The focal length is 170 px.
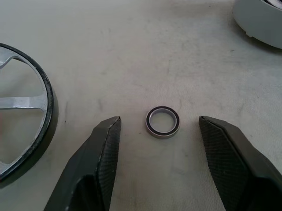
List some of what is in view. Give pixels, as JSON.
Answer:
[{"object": "small metal ring", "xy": [163, 122]}]

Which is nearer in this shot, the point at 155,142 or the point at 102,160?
the point at 102,160

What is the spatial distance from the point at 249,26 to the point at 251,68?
3.6cm

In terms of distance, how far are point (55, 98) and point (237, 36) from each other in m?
0.147

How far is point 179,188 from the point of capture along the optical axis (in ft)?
0.280

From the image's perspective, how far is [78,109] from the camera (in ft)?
0.362

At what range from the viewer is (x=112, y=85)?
12.0 centimetres

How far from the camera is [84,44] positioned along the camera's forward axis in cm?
14.1

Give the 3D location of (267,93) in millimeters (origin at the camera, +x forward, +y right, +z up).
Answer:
(114, 84, 9)

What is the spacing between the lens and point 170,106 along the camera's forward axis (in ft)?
0.360

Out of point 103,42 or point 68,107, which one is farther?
point 103,42

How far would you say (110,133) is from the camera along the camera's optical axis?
0.090 m

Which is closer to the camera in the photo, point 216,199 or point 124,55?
point 216,199

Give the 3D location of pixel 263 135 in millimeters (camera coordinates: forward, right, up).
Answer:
(97, 70, -17)

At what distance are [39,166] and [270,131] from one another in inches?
5.15

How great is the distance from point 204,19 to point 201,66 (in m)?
0.060

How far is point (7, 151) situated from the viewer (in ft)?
0.323

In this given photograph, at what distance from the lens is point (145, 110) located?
10.9 centimetres
